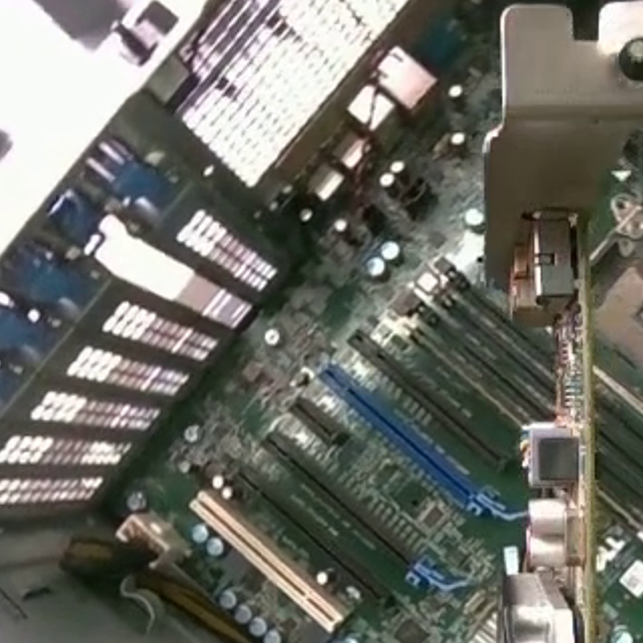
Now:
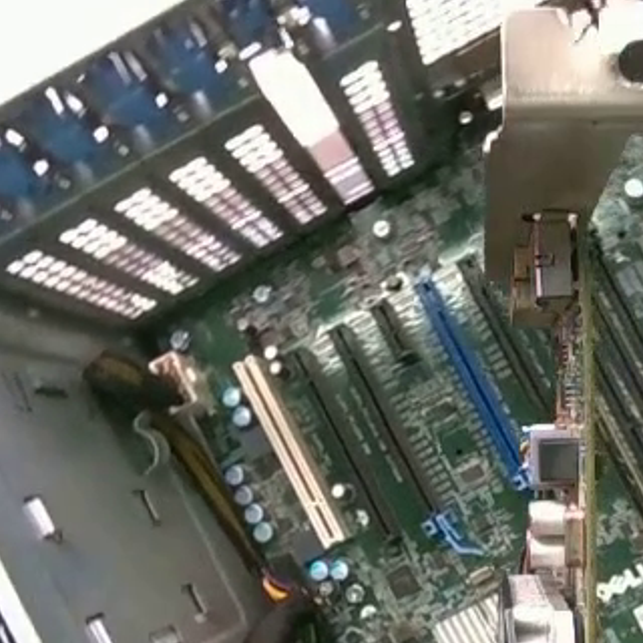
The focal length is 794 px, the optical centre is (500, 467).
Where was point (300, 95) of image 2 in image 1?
[148, 263]
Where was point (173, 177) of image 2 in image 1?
[71, 372]
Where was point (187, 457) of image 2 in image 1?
[180, 600]
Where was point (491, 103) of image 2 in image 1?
[322, 194]
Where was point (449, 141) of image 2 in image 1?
[300, 239]
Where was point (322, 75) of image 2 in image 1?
[159, 241]
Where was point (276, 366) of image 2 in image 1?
[227, 491]
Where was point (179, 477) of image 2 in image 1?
[179, 620]
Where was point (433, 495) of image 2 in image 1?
[405, 549]
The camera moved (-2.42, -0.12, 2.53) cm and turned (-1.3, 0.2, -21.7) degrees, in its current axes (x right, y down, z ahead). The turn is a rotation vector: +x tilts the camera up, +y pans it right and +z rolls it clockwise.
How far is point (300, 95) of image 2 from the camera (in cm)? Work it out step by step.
Same point in image 1: (148, 263)
Lens distortion: small
Without the rotation = (148, 263) rotated by (1.3, -0.2, 21.7) degrees = (247, 126)
Parallax in x = 247 - 300 = -53 px
Pixels from centre = 247 - 500 = -253 px
Depth = (focal length * move right - pixels from centre * move ahead) / parallax = (794 * (-2.42) - (-253) * 2.53) / (-53) = (-1921.48 - (-640.09)) / (-53) = -1281.39 / (-53) = 24.2 cm
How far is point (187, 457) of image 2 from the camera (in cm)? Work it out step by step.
Same point in image 1: (180, 600)
Lens distortion: small
Without the rotation = (180, 600) rotated by (1.3, -0.2, 21.7) degrees = (154, 454)
Parallax in x = 154 - 187 = -33 px
Pixels from centre = 154 - 500 = -346 px
Depth = (focal length * move right - pixels from centre * move ahead) / parallax = (794 * (-2.42) - (-346) * 2.53) / (-33) = (-1921.48 - (-875.38)) / (-33) = -1046.1 / (-33) = 31.7 cm
